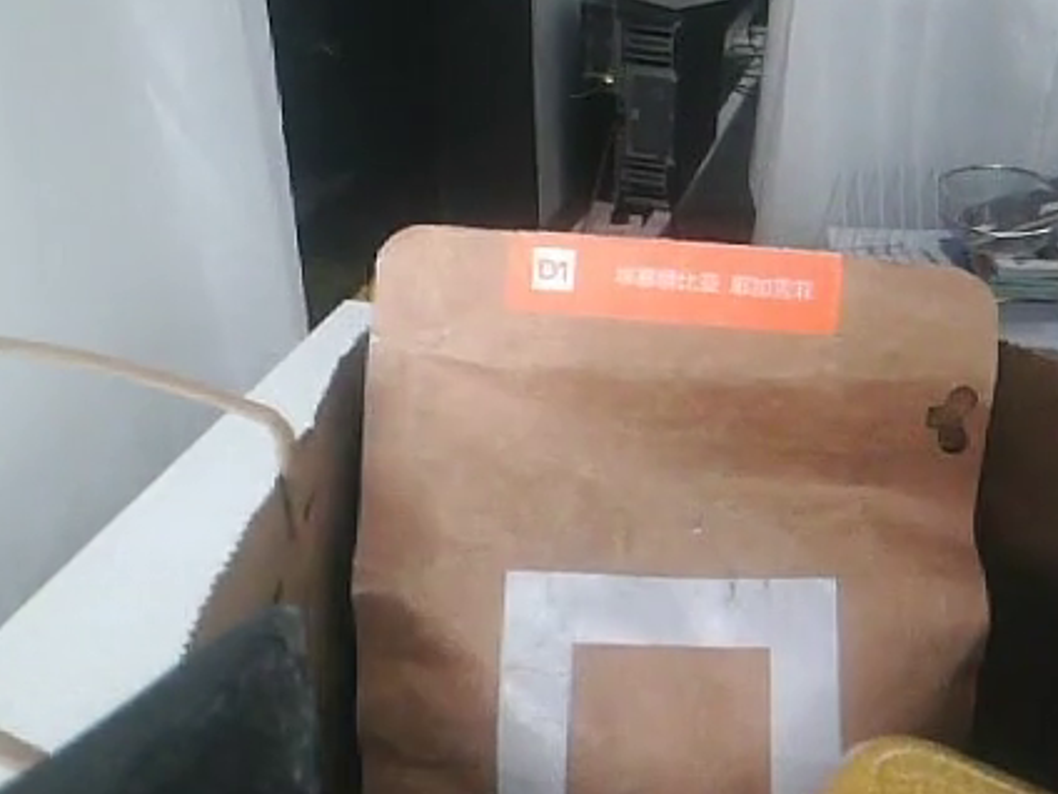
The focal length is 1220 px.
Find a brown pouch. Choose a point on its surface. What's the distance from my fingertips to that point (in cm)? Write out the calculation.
Where the fingertips would meet: at (701, 695), depth ~ 12.0 cm
Brown pouch: at (669, 568), depth ~ 22.6 cm
Ahead = object depth - fingertip depth = 22.6 - 12.0 = 10.6 cm
Right of the fingertips ~ -0.4 cm
Down from the fingertips ~ 0.5 cm
Straight-line distance = sqrt(ahead**2 + right**2 + down**2) = sqrt(10.6**2 + (-0.4)**2 + 0.5**2) = 10.6 cm
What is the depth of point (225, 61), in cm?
74.4
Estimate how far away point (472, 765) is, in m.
0.22
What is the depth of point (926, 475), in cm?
23.2
